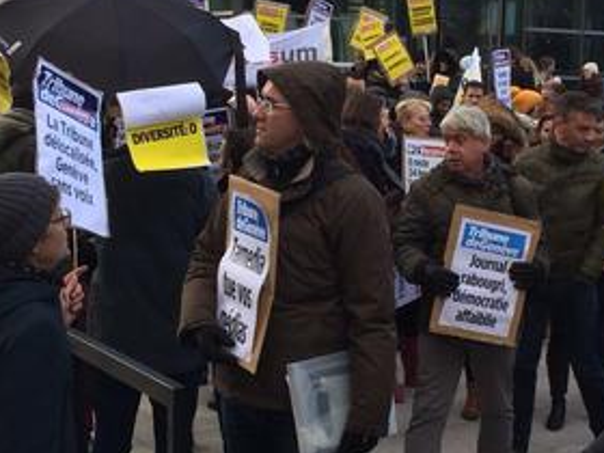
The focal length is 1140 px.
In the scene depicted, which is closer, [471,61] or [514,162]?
[514,162]

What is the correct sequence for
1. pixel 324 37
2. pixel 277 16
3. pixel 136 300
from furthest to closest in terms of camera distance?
pixel 277 16
pixel 324 37
pixel 136 300

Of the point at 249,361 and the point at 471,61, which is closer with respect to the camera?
the point at 249,361

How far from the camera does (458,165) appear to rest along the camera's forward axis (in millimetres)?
5130

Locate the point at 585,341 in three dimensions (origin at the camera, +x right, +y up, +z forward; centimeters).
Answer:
(147, -60, 582)

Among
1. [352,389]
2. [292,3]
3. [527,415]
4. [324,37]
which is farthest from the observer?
[292,3]

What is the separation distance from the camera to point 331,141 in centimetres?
348

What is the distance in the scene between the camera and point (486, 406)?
516 cm

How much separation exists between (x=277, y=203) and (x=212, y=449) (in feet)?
9.62

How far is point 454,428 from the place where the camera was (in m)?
6.56

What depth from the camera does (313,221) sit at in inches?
136

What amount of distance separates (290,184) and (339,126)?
236mm

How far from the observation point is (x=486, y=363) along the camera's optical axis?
513cm

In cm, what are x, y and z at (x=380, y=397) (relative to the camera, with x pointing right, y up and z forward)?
(23, -51, 338)

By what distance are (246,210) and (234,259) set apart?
0.19 m

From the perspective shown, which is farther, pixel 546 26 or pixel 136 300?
pixel 546 26

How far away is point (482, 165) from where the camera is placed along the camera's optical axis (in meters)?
5.14

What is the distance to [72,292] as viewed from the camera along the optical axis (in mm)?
4126

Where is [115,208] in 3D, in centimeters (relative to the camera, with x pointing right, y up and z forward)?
(-72, 7, 446)

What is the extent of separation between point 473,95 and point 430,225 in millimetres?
3486

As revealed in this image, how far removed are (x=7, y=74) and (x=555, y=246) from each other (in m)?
2.78

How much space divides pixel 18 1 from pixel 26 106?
490 mm

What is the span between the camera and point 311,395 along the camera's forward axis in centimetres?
340
